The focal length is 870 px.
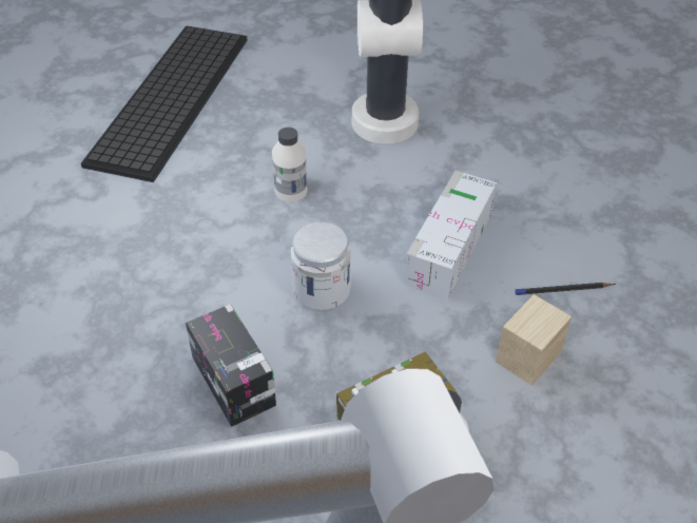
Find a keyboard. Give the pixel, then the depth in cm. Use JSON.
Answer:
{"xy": [165, 104], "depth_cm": 153.9}

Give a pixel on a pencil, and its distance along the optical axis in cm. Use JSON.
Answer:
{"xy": [561, 288], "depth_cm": 126.3}

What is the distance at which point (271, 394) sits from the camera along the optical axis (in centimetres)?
111.0

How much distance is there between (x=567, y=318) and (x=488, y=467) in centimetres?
21.8

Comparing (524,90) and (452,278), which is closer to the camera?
(452,278)

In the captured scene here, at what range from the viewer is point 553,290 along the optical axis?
4.141 ft

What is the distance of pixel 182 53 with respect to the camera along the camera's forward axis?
1.647m

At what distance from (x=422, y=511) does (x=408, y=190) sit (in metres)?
0.851

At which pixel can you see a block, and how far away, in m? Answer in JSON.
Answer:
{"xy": [533, 339], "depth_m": 1.111}

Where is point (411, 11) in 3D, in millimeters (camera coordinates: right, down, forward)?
(98, -388, 1347)

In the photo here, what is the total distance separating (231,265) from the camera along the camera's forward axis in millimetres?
1300

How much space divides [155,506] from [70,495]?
0.240ft

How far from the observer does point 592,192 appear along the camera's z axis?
1.414m

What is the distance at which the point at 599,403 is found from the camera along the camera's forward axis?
3.738ft

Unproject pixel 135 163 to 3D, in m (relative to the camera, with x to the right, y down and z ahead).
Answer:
(-0.350, -0.160, 1.429)

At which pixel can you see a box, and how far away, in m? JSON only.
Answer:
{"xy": [449, 234], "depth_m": 1.253}

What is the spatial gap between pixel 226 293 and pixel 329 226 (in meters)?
0.185

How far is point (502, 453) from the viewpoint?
3.569 ft

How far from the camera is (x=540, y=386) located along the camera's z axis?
1157 millimetres

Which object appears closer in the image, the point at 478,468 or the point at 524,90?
the point at 478,468
